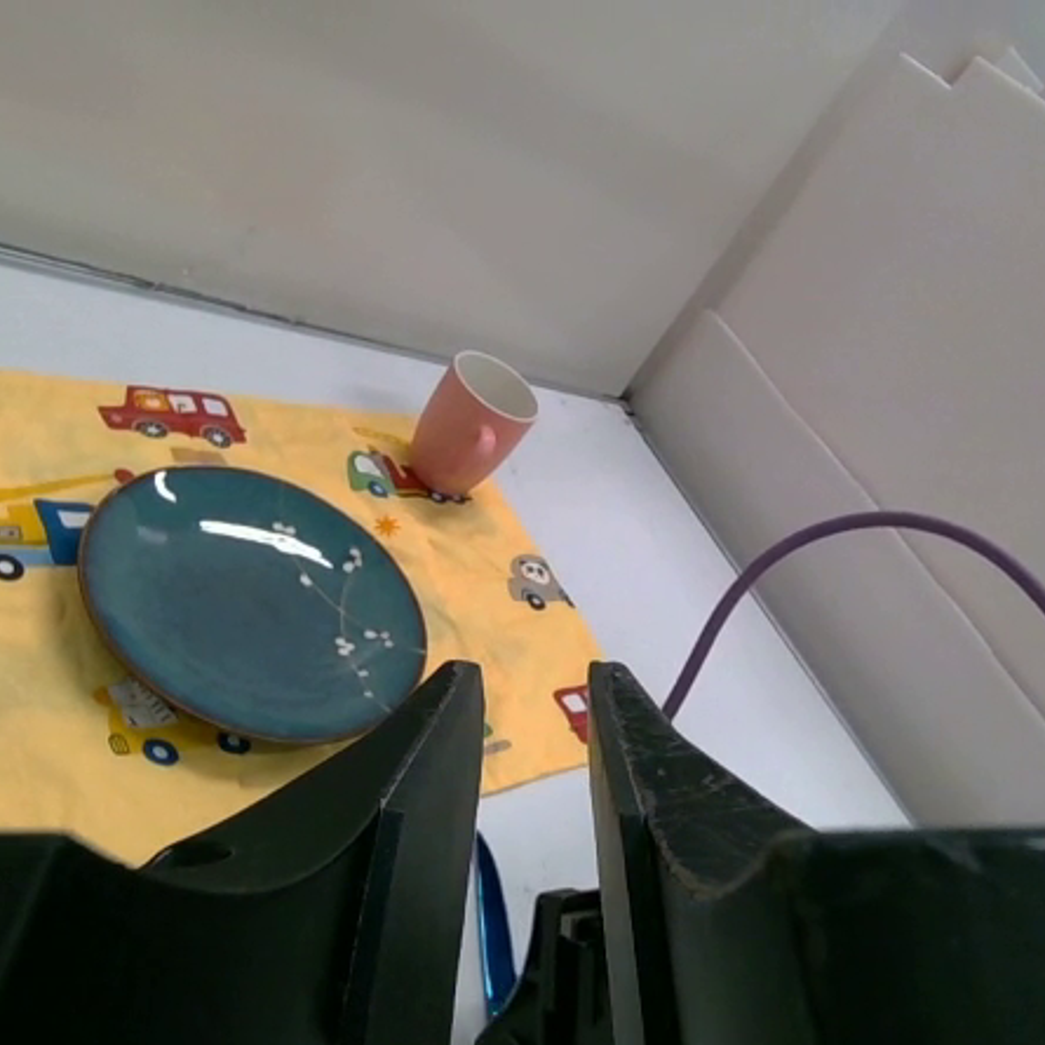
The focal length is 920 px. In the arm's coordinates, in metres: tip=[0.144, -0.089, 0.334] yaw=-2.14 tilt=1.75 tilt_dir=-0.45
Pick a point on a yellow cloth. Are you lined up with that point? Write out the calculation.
Yellow cloth: pixel (24, 740)
Spot straight below the gripper: below the picture
Offset right in the picture: about -0.089 m
Offset up in the picture: about 0.184 m
Picture right, in the arm's axes = (cos(yaw), sin(yaw)) = (cos(-2.14), sin(-2.14)) = (-0.539, -0.842)
Picture up, in the arm's axes = (-sin(yaw), cos(yaw)) = (0.842, -0.539)
Move = offset right * picture right + offset up * picture up = -0.089 * (-0.539, -0.842) + 0.184 * (0.842, -0.539) = (0.203, -0.024) m
Target = tip + move = (0.144, -0.089) + (0.203, -0.024) = (0.347, -0.113) m
Distance to move = sqrt(0.203^2 + (-0.024)^2) = 0.204 m
Lined up (within 0.02 m)? 0.204 >= 0.02, so no
